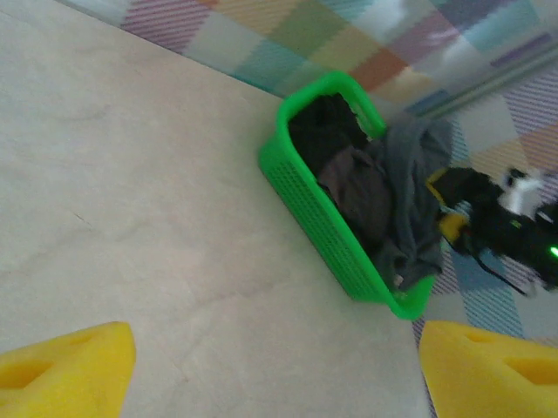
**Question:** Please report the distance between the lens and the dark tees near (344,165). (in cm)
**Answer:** Roughly 48.7 centimeters.

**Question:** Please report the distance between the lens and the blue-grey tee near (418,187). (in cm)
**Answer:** Roughly 54.1 centimeters.

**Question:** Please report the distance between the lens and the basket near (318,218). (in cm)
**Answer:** Roughly 48.4 centimeters.

